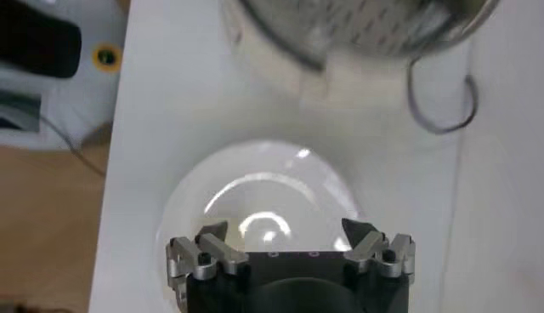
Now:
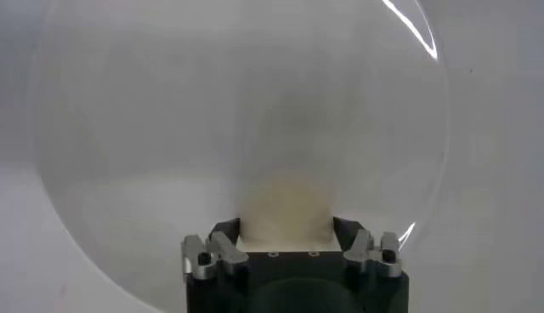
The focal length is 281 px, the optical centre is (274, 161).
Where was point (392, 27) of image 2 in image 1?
[331, 199]
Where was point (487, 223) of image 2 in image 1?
hidden
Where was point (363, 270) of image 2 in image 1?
on the gripper
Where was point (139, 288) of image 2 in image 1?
out of view
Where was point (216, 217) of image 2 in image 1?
hidden
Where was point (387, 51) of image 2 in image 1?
[328, 210]
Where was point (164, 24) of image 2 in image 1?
[221, 196]
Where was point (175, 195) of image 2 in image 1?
hidden
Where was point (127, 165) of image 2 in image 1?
hidden
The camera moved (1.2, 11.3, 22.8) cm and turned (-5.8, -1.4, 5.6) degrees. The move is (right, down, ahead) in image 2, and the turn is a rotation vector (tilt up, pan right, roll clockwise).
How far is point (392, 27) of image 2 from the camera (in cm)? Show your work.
In image 1: (331, 199)
Lens distortion: small
Without the rotation = (331, 199) rotated by (5.8, 1.4, -5.6) degrees = (340, 164)
Parallax in y = 164 − 27 = 137 px
Pixels from centre = 164 − 161 = 3 px
Depth = (focal length × move down − pixels from centre × move ahead) / parallax = (281 × 11.3 − 3 × 22.8) / 137 = (3175.3 − 68.4) / 137 = 3106.9 / 137 = 22.7 cm
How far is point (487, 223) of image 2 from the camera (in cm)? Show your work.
In image 1: hidden, so can't triangulate
Depth by eye ≈ 28.7 cm
